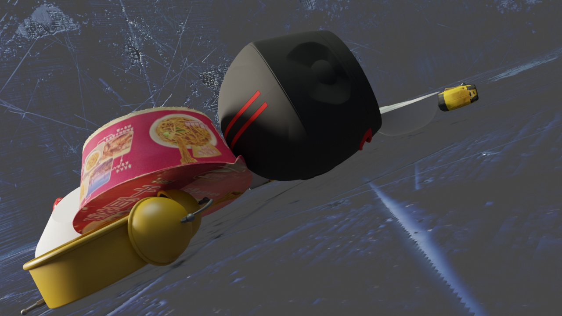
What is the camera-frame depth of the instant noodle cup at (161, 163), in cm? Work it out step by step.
Edges: (79, 198), (251, 172)
Physical size across the view ≈ 18.1 cm
Size in the image = sqrt((251 - 79)^2 + (198 - 172)^2) = 174 px
Focal length ≈ 400 px
Depth = focal length * physical size / size in the image = 400 * 18.1 / 174 = 41.6 cm
